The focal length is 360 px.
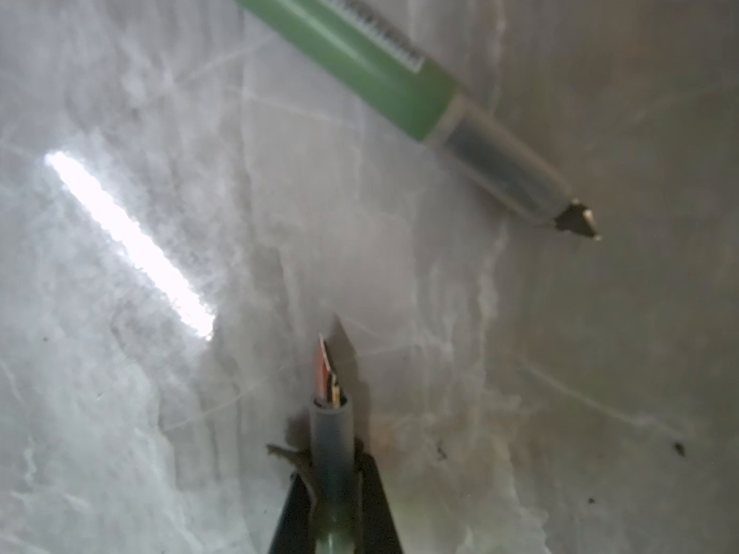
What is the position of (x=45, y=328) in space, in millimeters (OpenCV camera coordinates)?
(-75, 11, 76)

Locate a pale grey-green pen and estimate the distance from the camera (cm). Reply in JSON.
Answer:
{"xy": [331, 443], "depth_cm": 8.4}

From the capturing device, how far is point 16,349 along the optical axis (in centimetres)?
7.6

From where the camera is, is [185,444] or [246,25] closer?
[246,25]

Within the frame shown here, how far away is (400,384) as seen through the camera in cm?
9.3

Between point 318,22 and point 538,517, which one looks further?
point 538,517

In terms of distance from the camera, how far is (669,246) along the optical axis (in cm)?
9.4

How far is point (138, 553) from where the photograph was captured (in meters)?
0.10

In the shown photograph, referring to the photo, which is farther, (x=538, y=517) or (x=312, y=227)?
(x=538, y=517)

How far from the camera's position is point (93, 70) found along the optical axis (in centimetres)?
6.5

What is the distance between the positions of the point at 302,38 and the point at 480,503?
0.12 metres

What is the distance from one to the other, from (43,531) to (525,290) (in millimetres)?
140

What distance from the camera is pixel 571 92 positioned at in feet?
0.27

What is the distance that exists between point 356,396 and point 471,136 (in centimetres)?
6.2

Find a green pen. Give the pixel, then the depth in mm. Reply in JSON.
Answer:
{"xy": [347, 55], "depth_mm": 66}

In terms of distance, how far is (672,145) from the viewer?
8.8 cm

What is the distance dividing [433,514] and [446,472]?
0.53 inches

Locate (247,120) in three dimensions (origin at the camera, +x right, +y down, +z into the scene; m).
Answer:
(-0.025, -0.030, 0.072)

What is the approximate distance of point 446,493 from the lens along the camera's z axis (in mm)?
104
